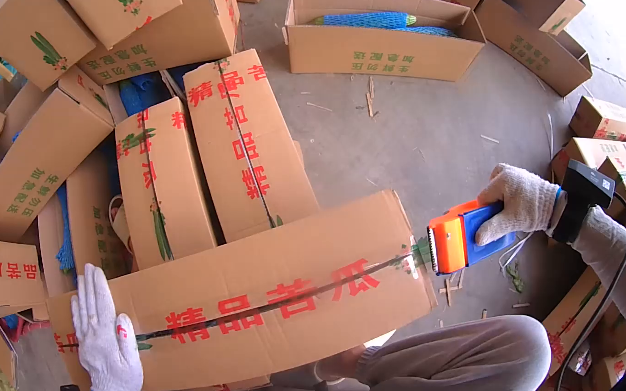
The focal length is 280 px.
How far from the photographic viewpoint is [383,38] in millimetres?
633

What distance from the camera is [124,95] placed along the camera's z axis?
61.4 cm

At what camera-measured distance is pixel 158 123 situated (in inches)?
17.26

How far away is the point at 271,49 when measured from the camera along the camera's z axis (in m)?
0.79

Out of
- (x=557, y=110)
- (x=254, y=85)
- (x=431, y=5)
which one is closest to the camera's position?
(x=254, y=85)

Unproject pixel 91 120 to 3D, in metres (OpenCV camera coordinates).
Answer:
(-0.458, -0.148, 0.431)

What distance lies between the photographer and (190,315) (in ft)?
0.84

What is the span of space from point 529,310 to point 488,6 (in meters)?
1.01

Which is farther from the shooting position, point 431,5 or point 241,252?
point 431,5

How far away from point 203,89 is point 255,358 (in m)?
0.44

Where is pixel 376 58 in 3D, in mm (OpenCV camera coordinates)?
(173, -369, 681)

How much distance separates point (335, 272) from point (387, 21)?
27.40 inches

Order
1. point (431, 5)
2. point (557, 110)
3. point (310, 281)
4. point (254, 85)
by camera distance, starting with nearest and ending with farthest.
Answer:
point (310, 281)
point (254, 85)
point (431, 5)
point (557, 110)

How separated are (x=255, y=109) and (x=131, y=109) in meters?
0.42

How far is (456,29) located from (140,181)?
35.98 inches

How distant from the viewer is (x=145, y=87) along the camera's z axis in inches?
23.63

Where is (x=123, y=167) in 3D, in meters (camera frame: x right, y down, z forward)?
(-0.344, -0.048, 0.426)

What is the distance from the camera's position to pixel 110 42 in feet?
1.01

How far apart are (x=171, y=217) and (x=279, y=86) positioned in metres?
0.50

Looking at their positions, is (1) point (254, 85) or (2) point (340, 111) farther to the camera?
(2) point (340, 111)

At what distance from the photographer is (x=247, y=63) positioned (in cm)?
47.7

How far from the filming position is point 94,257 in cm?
49.8
